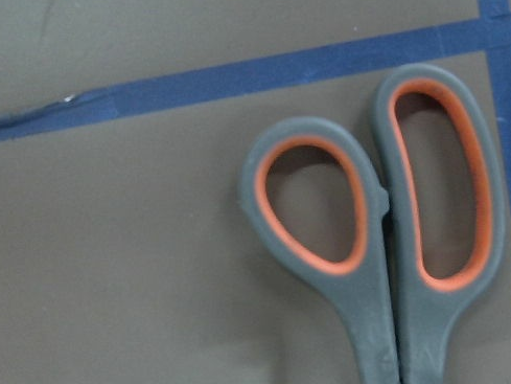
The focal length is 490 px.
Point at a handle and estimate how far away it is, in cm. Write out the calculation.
Position in the image: (432, 303)
Edges: (395, 239), (503, 227)
Size in pixels = √((503 − 395)² + (239 − 227)²) = 109 px
Physical size ≈ 3.5 cm
Depth = focal length × physical size ÷ size in pixels = 490 × 3.5 ÷ 109 = 15.7 cm
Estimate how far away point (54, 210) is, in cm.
14.8
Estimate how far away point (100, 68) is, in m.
0.15
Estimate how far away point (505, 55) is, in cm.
15.4
